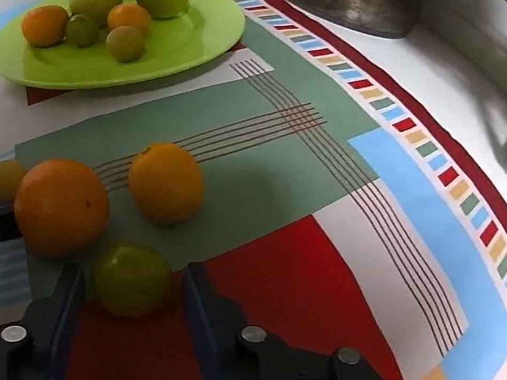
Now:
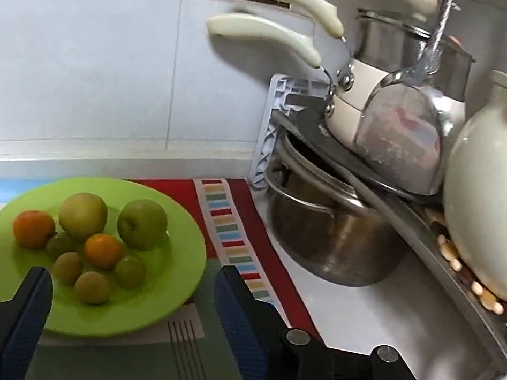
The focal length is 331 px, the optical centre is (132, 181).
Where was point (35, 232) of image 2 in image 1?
[48, 22]
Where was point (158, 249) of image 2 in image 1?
[184, 14]
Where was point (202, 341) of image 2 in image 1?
[274, 73]
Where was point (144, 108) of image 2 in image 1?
out of view
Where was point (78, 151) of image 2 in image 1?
out of view
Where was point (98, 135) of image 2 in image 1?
out of view
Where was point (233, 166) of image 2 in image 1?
out of view
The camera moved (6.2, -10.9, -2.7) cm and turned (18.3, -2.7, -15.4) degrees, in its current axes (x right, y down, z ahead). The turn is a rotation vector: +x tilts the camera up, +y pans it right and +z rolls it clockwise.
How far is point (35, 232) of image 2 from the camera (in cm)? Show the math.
Match in image 1: (48, 22)
Lens distortion: too large to triangulate
Estimated depth ≈ 30.3 cm
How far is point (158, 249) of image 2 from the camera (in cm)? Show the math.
Match in image 1: (184, 14)
Lens distortion: too large to triangulate
Estimated depth ≈ 32.7 cm
